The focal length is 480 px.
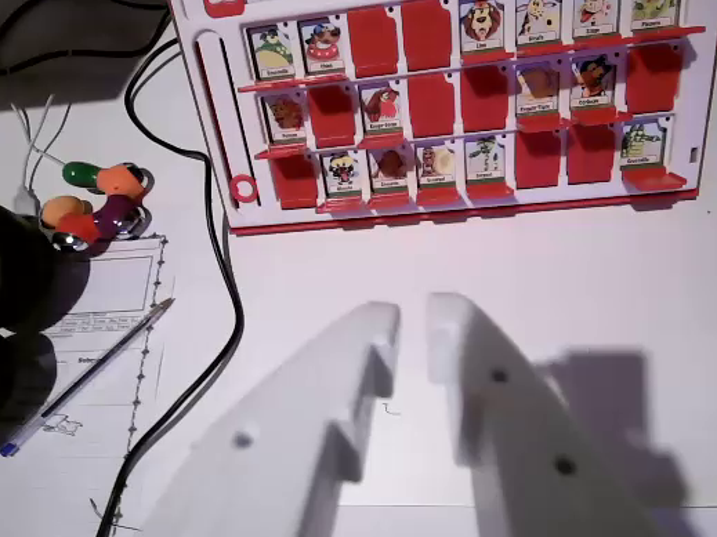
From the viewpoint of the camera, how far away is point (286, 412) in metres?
0.070

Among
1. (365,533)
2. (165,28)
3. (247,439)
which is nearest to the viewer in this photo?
(247,439)

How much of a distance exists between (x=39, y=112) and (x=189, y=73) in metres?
0.218

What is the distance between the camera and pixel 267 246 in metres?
0.339

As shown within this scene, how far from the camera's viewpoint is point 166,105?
0.401 metres

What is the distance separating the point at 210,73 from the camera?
29.3 cm

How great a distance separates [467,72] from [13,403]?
366 mm

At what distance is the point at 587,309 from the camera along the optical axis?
0.285 metres

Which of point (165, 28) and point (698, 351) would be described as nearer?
point (698, 351)

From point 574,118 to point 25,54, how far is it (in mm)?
487

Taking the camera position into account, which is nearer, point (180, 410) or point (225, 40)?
point (225, 40)

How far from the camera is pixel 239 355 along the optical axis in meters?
0.314

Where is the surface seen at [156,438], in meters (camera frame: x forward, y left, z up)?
(0.305, 0.125, -0.106)

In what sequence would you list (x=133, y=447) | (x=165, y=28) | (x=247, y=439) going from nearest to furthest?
(x=247, y=439)
(x=133, y=447)
(x=165, y=28)

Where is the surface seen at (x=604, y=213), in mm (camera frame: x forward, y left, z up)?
(303, -158, 36)

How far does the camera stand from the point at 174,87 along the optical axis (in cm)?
40.7

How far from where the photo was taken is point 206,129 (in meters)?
0.309

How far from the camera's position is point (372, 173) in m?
0.316

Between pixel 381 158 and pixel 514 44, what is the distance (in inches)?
3.97

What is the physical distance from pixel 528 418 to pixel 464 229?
0.258 meters

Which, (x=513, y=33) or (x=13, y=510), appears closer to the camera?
(x=513, y=33)

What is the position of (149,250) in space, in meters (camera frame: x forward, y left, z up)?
(0.356, 0.153, 0.013)

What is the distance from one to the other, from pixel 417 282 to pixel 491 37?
0.495 ft
